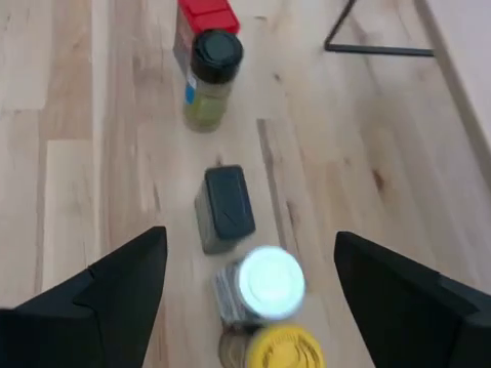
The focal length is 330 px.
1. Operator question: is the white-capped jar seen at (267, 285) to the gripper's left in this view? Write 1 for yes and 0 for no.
0
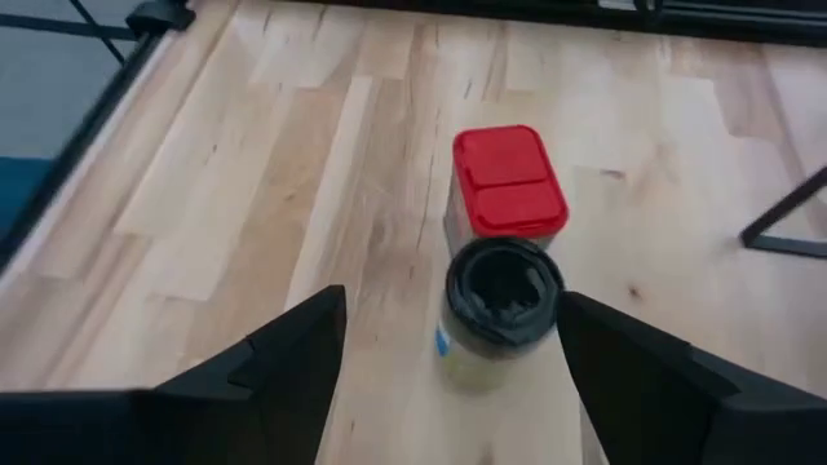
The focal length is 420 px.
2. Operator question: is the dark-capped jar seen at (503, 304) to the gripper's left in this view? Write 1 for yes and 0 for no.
0
